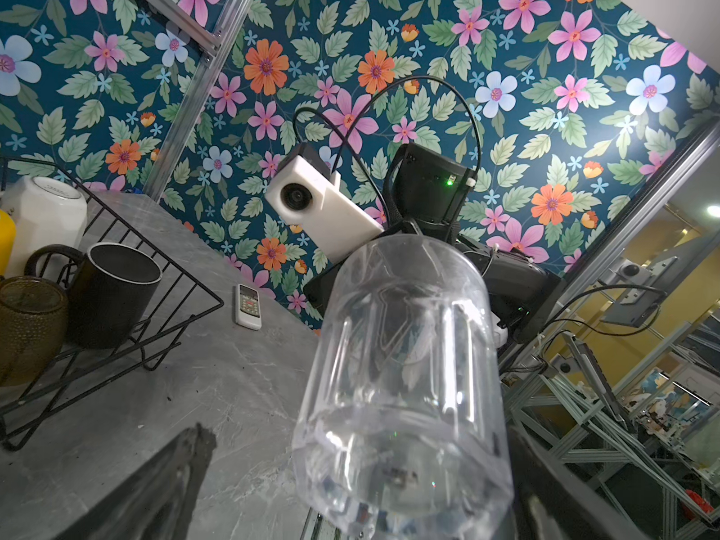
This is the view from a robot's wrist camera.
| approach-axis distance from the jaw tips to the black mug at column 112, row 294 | 24 cm. |
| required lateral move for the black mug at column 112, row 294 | Left. |
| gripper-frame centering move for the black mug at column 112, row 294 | Left 27 cm, down 9 cm. |
